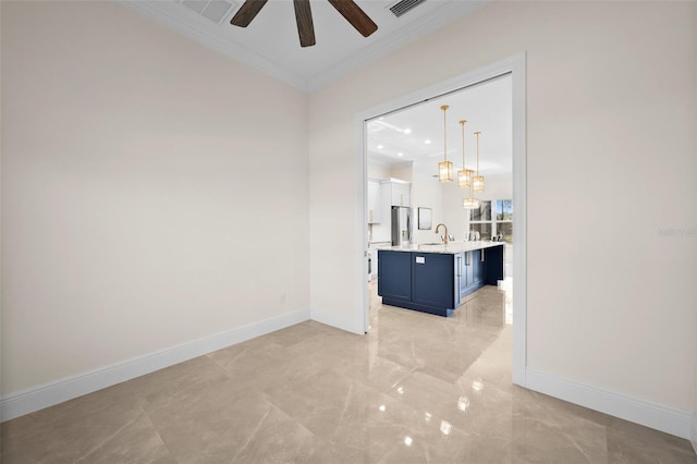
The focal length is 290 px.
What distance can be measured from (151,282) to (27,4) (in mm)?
2128

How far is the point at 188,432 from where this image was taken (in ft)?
5.68

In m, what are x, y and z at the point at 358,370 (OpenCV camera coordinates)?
(0.09, 1.20, 2.47)

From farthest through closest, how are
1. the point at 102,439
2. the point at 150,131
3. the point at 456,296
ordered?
the point at 456,296 → the point at 150,131 → the point at 102,439

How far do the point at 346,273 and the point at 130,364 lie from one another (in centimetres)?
218

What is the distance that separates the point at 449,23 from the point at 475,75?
0.59 m

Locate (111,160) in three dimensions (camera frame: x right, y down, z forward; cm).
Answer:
(-190, -57, 230)

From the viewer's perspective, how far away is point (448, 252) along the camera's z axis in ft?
13.1

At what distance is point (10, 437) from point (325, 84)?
4.05 metres

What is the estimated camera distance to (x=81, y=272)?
2.16m

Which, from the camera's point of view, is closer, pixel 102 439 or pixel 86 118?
pixel 102 439

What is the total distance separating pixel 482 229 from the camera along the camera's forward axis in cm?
992

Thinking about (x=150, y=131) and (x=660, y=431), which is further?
(x=150, y=131)

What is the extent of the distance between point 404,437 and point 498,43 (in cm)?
292

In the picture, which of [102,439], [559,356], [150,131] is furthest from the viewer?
[150,131]

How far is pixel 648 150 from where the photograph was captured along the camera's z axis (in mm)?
1751

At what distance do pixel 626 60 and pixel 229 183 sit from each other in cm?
331

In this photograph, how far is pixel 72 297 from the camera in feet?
6.98

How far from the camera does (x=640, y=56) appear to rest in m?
1.76

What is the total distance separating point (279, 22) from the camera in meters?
2.71

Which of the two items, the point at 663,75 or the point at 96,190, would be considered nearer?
the point at 663,75

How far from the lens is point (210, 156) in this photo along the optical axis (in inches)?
114

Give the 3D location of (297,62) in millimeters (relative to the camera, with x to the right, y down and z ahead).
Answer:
(-598, -2000, 3385)
